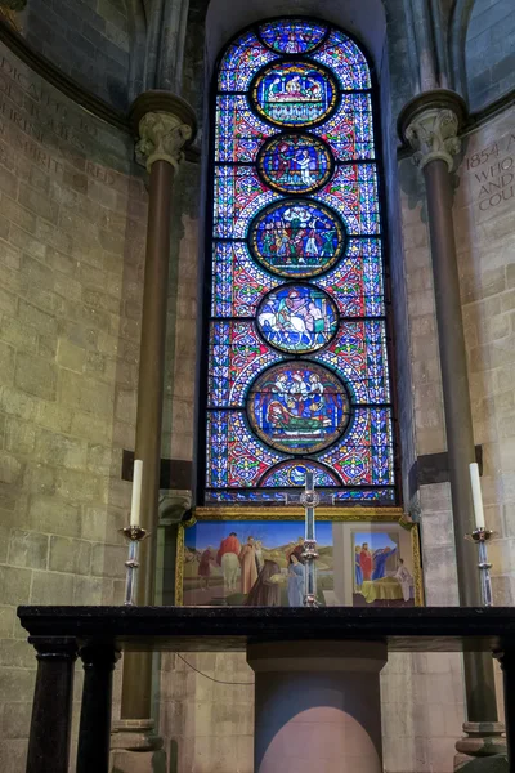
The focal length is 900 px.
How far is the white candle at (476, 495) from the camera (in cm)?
519.5
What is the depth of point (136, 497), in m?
5.207
